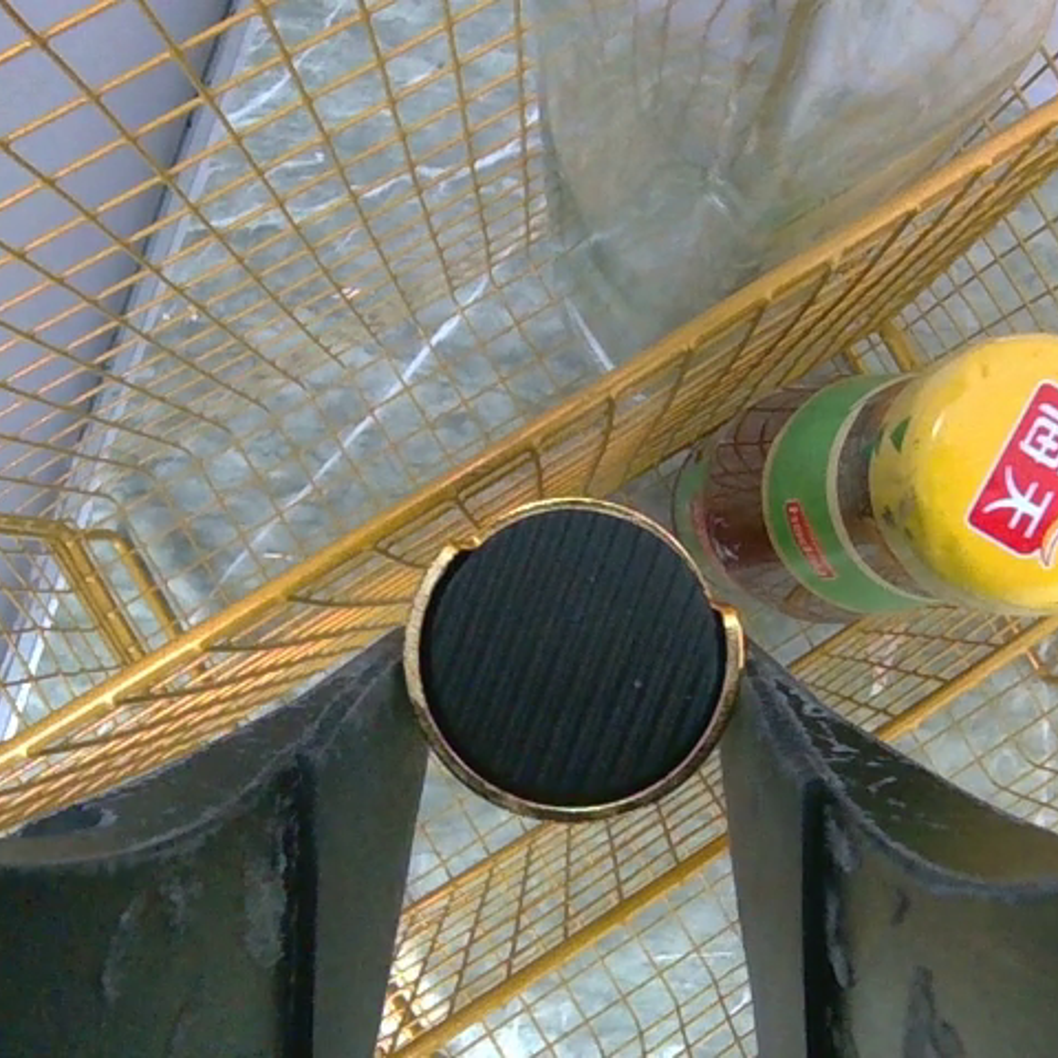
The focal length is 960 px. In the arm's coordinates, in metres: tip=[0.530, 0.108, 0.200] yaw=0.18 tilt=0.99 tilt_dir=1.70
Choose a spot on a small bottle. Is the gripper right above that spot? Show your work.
Small bottle: pixel (955, 483)
Going straight down, the gripper lands at: (573, 646)
Error right in the image ~ 0.041 m
Error up in the image ~ 0.019 m
Image right, in the arm's axes = (cos(yaw), sin(yaw)) = (cos(0.18), sin(0.18)) = (0.984, 0.179)
Image up, in the arm's axes = (-sin(yaw), cos(yaw)) = (-0.179, 0.984)
Move = error right * image right + error up * image up = 0.041 * (0.984, 0.179) + 0.019 * (-0.179, 0.984) = (0.037, 0.026) m
New position = tip + move = (0.530, 0.108) + (0.037, 0.026) = (0.567, 0.134) m
Length of the move = sqrt(0.037**2 + 0.026**2) = 0.045 m
Lined up (within 0.02 m)? 0.045 >= 0.02, so no
